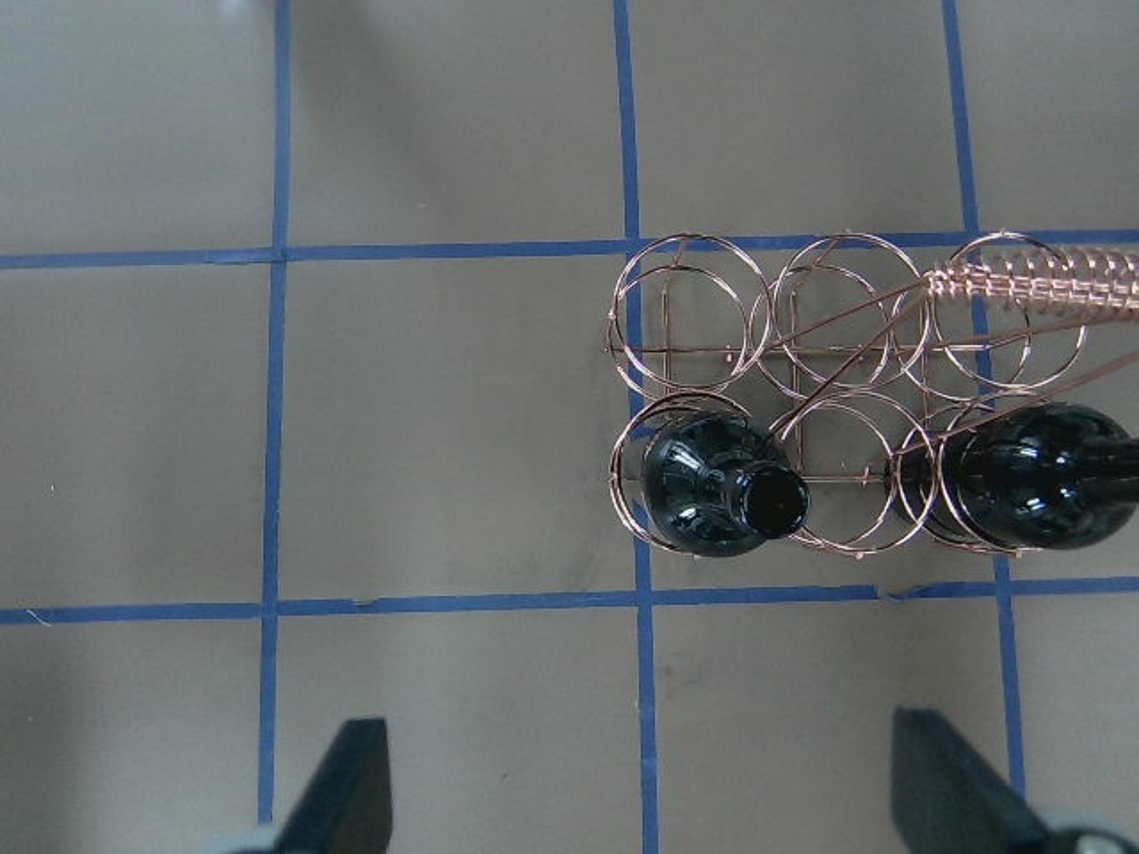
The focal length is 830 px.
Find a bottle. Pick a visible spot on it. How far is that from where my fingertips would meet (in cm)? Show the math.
Where the fingertips would meet: pixel (634, 725), depth ≈ 16.0 cm
Bottle: pixel (694, 461), depth ≈ 38.1 cm
Forward = object depth − fingertip depth = 38.1 − 16.0 = 22.1 cm
Right of the fingertips ≈ 4.4 cm
Down from the fingertips ≈ -4.2 cm
Distance = √(forward² + right² + down²) = √(22.1² + 4.4² + (-4.2)²) = 22.9 cm
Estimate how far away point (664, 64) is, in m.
0.584
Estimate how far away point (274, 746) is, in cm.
53.2
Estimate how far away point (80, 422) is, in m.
0.553
